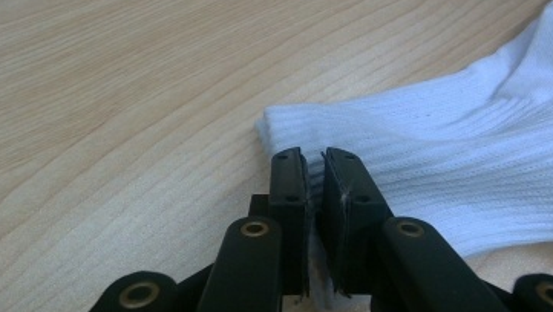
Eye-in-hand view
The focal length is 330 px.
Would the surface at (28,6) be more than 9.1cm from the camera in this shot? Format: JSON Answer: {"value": true}
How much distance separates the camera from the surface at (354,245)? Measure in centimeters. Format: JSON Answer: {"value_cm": 7.6}
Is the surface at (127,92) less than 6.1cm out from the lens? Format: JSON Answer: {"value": false}
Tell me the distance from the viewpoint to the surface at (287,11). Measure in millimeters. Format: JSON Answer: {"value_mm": 166}
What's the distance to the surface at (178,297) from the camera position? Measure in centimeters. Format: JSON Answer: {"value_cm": 6.0}
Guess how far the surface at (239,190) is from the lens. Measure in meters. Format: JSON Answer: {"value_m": 0.125}
